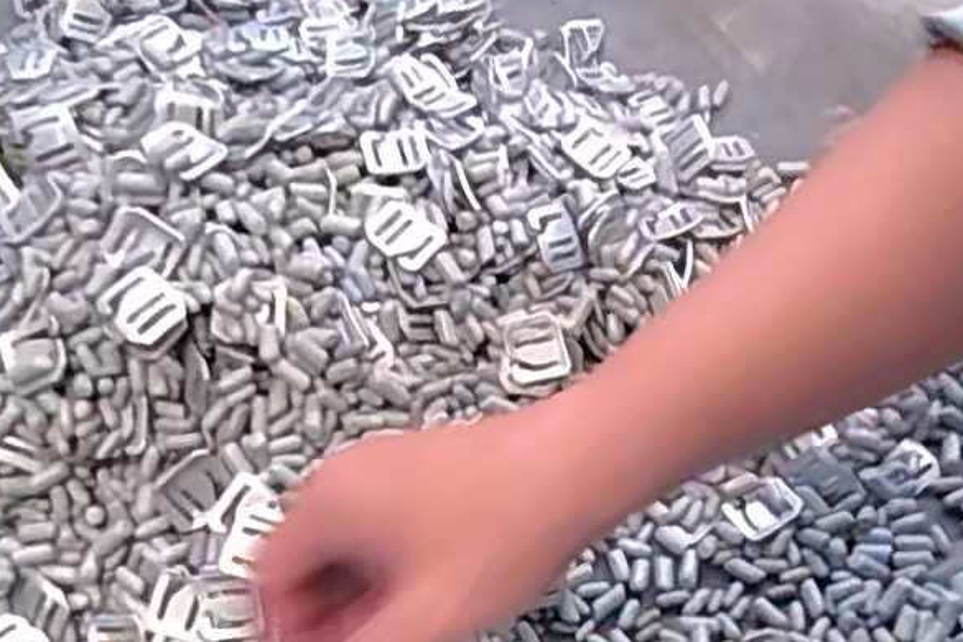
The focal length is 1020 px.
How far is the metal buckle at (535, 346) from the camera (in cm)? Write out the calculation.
Opposite edges: (536, 311), (536, 387)
Actual size ≈ 3.9 cm
Size in pixels = 387 − 311 = 76 px
Distance = focal length × actual size ÷ size in pixels = 1020 × 3.9 ÷ 76 = 52.3 cm
